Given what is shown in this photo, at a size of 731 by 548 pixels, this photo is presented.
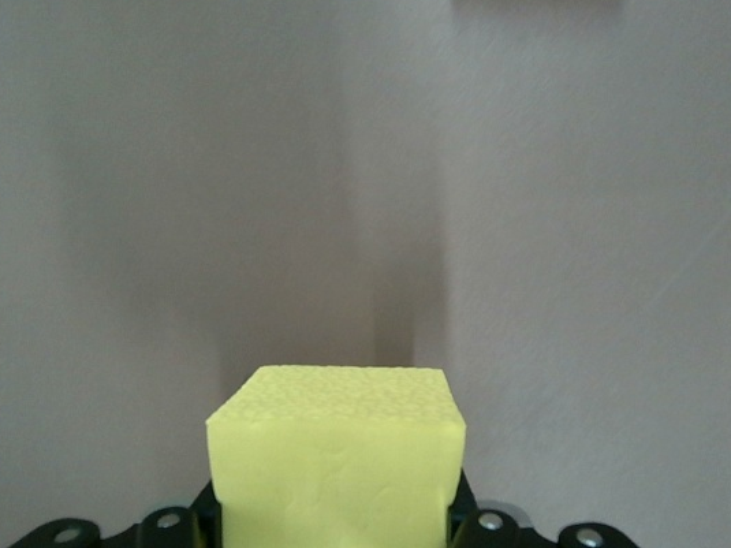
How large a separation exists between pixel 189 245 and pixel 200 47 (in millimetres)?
75

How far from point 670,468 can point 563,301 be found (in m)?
0.08

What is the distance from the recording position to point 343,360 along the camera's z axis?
207 mm

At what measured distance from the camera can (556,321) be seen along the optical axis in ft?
0.66

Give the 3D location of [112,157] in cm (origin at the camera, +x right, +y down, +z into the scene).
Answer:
(-9.7, -4.5, 20.7)

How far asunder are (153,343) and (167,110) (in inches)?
3.57

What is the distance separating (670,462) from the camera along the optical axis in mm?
203

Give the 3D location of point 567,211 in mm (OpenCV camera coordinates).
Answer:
(76, -24, 199)

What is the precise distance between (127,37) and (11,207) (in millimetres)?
80

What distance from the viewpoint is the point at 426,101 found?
0.652 ft

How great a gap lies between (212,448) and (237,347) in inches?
3.62

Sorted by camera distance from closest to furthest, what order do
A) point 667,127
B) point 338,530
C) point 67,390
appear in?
1. point 338,530
2. point 667,127
3. point 67,390

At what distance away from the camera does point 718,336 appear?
19.8 cm

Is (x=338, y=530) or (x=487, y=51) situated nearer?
(x=338, y=530)

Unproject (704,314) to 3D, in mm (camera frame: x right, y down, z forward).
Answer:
(130, 16, 198)

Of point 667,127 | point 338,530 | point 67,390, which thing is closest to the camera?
point 338,530

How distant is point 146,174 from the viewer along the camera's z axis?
207mm

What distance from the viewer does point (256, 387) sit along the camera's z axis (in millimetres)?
146

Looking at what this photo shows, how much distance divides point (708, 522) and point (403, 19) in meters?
0.23

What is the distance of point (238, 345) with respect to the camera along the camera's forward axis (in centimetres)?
20.9

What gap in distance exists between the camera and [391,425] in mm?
117

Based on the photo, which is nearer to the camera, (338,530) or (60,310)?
(338,530)
